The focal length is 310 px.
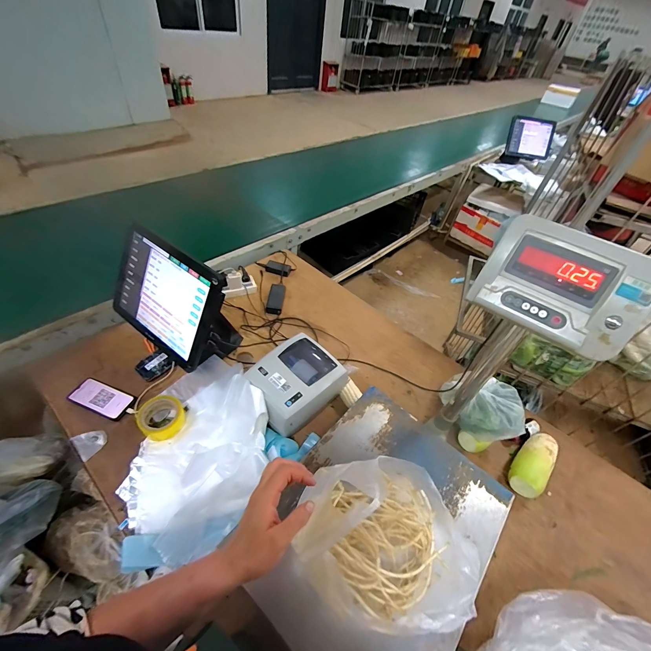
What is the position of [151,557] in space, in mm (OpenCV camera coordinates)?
(-351, 468, 627)

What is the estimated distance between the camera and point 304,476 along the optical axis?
1.414 feet

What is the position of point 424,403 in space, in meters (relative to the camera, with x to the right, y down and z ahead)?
(0.303, 0.240, 0.955)

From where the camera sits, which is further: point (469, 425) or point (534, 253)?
point (469, 425)

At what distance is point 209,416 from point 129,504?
241 millimetres

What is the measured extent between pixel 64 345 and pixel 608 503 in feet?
5.42

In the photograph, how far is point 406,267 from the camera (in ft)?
8.61

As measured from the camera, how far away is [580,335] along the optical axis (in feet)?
1.50

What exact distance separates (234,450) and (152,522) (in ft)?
0.72

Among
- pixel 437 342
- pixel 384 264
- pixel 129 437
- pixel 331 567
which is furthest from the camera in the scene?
pixel 384 264

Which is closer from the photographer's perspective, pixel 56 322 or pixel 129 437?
pixel 129 437

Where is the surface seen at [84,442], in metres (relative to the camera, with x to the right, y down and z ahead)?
(-0.583, 0.284, 0.754)

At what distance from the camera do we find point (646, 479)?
1.32 meters

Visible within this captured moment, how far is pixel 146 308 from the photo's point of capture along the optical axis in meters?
0.83

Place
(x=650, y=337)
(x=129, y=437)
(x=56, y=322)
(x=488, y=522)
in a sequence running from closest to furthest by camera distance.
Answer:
(x=488, y=522) → (x=129, y=437) → (x=56, y=322) → (x=650, y=337)

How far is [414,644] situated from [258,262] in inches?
47.67

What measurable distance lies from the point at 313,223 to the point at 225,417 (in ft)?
3.67

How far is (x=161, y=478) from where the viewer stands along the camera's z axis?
717 millimetres

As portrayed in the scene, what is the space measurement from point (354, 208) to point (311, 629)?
1675 millimetres

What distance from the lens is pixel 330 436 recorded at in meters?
0.72

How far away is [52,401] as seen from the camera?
0.80 metres

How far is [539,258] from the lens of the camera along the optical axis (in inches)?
18.94

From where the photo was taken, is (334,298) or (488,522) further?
(334,298)
